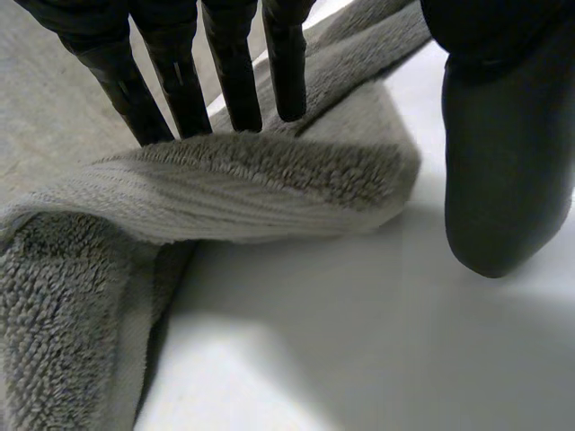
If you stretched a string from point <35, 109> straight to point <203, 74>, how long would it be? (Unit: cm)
about 30.6 cm
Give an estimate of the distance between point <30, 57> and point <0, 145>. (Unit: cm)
about 14.7 cm
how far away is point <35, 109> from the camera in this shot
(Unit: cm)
about 56.4 cm
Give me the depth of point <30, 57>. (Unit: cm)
about 55.7 cm
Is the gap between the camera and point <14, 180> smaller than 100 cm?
yes
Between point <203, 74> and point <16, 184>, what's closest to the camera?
point <16, 184>
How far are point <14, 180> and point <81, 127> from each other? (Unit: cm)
about 13.3 cm
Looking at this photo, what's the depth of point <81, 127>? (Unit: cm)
about 60.3 cm
